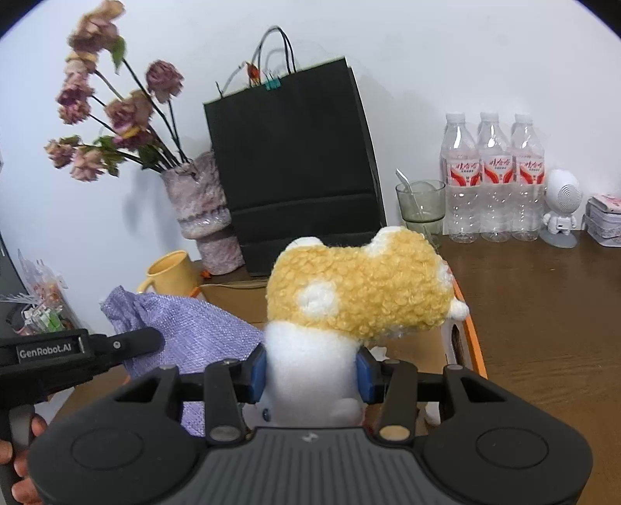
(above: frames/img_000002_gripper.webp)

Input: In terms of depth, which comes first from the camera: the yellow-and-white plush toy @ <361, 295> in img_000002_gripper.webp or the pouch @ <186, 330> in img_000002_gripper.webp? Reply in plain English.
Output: The closer one is the yellow-and-white plush toy.
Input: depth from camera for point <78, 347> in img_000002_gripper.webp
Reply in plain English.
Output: It's 110 mm away.
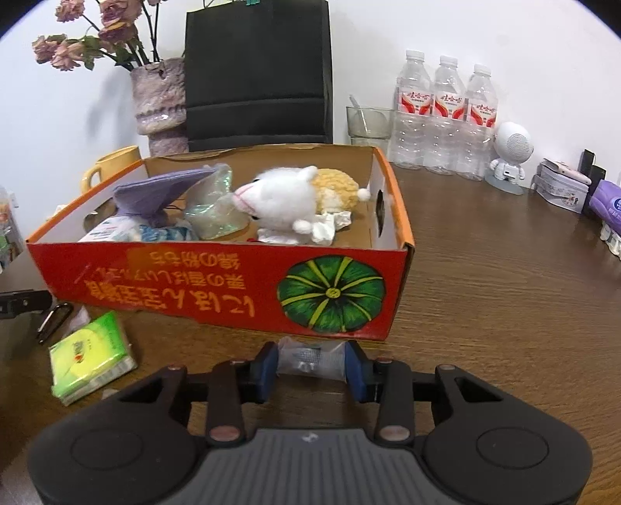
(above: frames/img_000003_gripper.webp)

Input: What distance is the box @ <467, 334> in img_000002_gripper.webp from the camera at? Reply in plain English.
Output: Estimated at 209 mm.
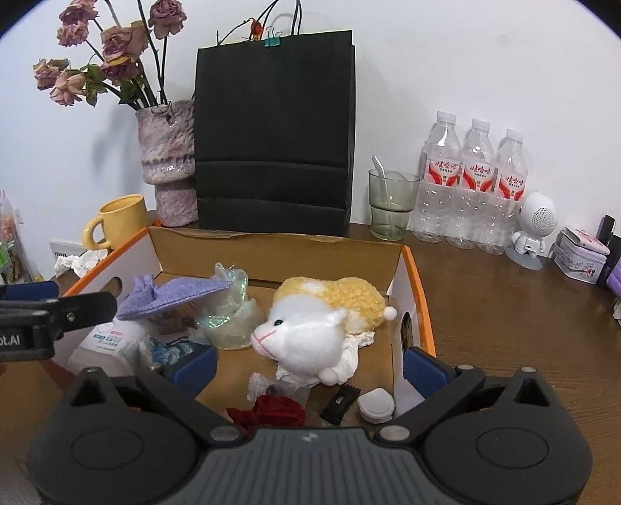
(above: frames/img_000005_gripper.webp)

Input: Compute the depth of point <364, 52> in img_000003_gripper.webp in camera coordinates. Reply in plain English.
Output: Somewhere near 404 mm.
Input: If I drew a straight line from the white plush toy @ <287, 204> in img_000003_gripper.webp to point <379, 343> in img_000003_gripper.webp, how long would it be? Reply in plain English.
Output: Close to 115 mm.
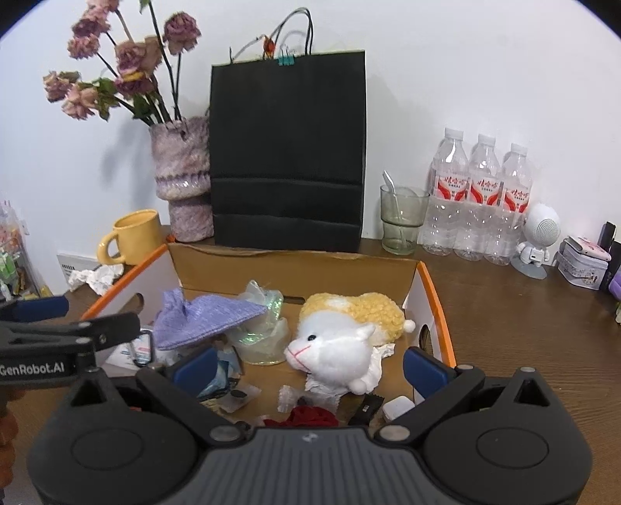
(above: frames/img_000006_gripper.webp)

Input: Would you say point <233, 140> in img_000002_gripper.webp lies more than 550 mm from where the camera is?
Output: no
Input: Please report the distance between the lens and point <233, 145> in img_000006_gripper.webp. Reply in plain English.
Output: The camera is 416 mm from point <233, 145> in img_000006_gripper.webp.
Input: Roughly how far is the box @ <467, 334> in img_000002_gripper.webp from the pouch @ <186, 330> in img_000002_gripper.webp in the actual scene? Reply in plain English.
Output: Close to 220 mm.
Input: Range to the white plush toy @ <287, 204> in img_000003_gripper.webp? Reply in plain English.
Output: 201 mm from the camera.
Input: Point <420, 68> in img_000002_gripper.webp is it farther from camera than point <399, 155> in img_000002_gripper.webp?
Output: no
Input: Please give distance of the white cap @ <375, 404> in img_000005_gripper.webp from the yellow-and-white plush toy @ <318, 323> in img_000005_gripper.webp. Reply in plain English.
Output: I get 84 mm.
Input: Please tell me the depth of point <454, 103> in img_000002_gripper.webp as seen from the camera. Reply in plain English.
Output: Roughly 378 mm.
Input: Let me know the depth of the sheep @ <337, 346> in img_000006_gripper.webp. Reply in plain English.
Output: The depth is 199 mm.
